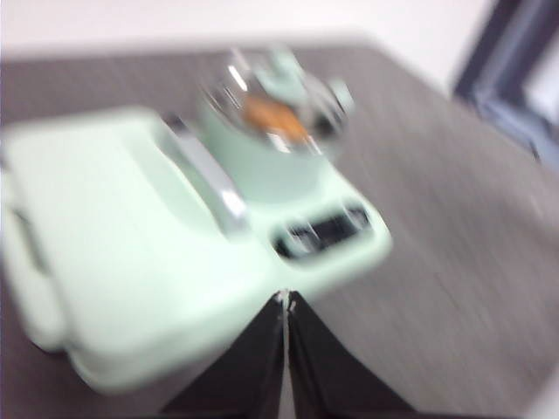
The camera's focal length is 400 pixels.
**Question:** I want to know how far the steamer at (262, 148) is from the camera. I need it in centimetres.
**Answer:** It's about 38.9 centimetres away.

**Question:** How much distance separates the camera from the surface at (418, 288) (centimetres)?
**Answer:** About 49.0 centimetres from the camera.

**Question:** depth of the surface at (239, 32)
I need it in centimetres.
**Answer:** I'd estimate 84.8 centimetres.

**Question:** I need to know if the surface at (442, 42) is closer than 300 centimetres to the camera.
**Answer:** yep

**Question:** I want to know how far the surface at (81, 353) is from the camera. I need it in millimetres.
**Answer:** 277 millimetres.

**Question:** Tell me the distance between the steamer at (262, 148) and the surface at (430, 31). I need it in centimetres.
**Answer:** Looks like 112.7 centimetres.

